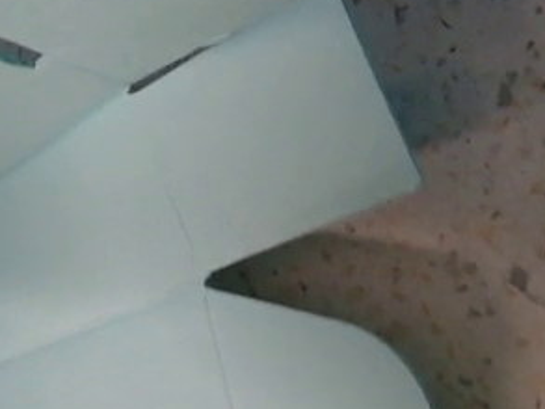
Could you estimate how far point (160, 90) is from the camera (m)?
0.142m
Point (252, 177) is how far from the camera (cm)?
14.1cm
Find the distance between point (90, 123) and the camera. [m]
0.153m
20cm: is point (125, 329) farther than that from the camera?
no
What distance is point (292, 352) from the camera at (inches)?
5.7in
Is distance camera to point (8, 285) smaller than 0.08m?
no
